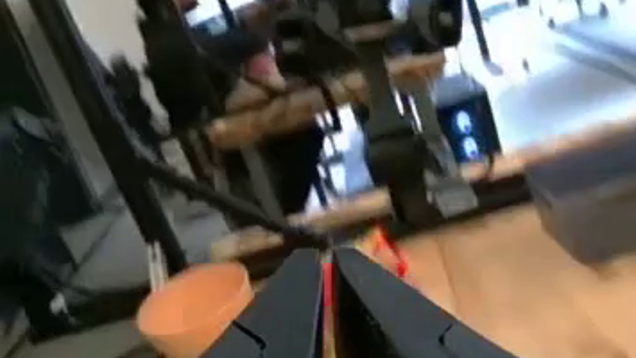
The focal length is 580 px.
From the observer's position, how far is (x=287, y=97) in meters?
1.913

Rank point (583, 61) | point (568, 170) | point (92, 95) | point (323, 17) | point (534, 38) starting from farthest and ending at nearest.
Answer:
point (534, 38), point (583, 61), point (92, 95), point (568, 170), point (323, 17)

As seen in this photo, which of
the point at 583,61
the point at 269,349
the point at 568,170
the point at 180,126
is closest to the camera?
the point at 269,349

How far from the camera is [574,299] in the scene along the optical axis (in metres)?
0.604

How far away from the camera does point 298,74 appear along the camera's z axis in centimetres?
57.8

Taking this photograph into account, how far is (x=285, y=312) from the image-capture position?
0.078m

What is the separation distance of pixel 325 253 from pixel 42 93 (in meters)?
3.070

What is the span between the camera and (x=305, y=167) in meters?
2.044

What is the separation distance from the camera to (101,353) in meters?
2.566

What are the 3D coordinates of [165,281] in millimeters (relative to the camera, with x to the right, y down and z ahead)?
(-218, 147, 820)

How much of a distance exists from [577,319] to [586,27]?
4.446 metres

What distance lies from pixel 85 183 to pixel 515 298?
12.448 feet

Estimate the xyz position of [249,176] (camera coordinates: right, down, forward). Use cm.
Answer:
(-24.0, -1.0, 203.3)

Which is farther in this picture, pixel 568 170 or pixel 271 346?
pixel 568 170

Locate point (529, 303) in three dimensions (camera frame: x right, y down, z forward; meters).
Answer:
(0.220, 0.130, 0.623)

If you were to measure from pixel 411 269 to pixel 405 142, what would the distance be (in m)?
0.164

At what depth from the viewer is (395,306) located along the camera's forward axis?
0.262ft

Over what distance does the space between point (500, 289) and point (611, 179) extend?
6.56 inches

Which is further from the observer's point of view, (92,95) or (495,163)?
(495,163)

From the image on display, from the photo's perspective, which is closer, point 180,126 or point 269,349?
point 269,349

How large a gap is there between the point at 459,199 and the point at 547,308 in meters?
0.245

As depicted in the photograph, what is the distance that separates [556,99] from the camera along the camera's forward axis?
10.916ft

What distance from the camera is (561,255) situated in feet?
2.226
